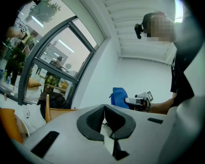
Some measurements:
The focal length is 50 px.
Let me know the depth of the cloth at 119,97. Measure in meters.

The cloth at 119,97 sits about 0.204 m away.

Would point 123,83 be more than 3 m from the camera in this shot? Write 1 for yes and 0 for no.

0

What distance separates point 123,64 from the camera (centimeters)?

Roughly 174.9 cm.

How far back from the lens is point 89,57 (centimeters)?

Somewhere near 102.1 cm.

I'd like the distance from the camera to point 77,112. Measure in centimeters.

About 6.6 cm from the camera.

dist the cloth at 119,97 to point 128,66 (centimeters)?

Roughly 178.3 cm.

